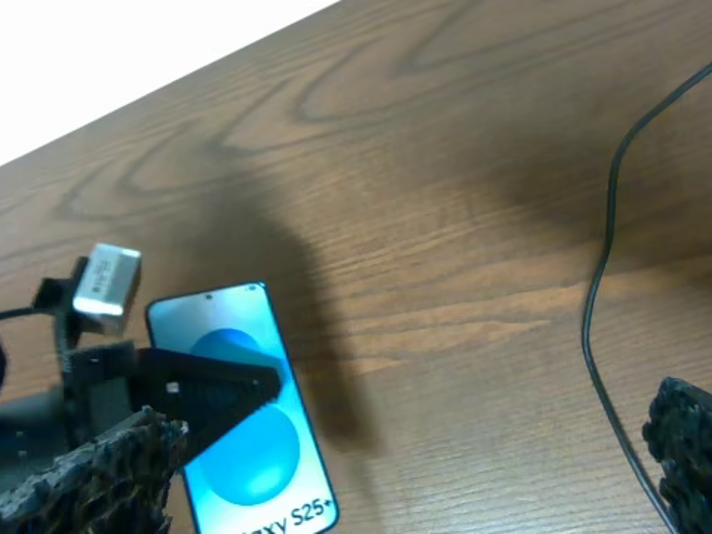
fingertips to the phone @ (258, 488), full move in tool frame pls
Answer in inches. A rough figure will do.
3 to the left, 6 down, 5 forward
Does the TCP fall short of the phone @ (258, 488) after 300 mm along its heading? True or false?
False.
